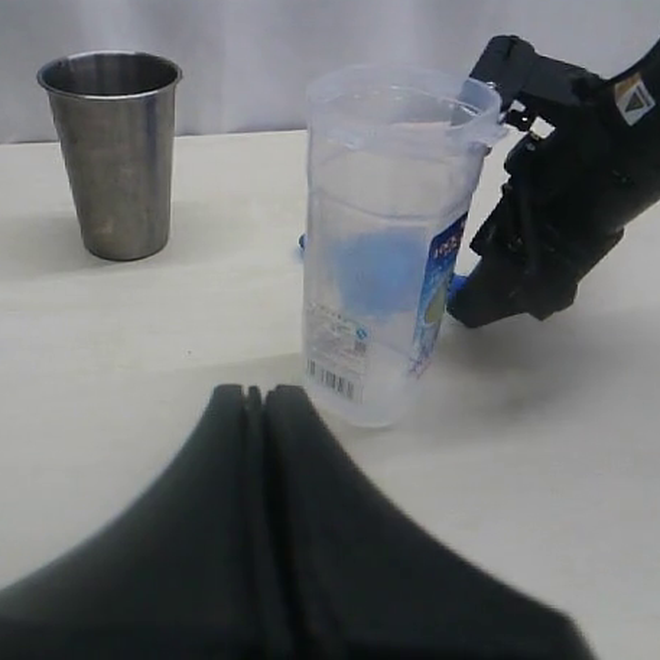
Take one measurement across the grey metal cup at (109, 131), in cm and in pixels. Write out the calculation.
True size: about 14.1 cm
Opposite edges: (109, 52), (109, 259)
Size in the image = 259 - 52 = 207 px
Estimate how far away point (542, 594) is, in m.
0.294
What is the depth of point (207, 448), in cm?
9.0
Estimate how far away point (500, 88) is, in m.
0.322
